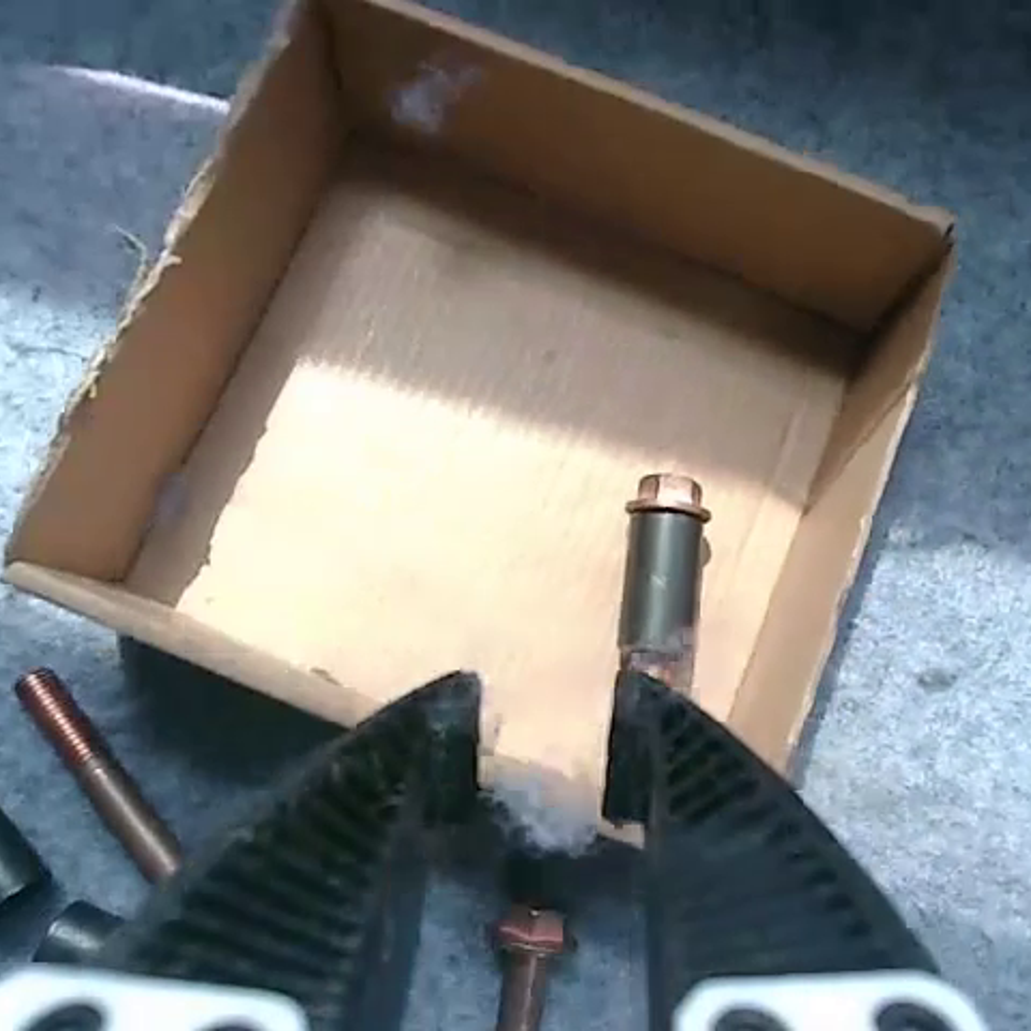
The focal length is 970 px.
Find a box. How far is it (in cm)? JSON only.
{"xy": [469, 288], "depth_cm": 25.9}
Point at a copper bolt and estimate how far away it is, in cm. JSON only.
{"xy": [110, 789], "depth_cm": 22.1}
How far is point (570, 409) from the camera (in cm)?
25.4
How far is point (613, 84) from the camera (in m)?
0.215
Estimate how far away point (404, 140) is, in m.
0.263
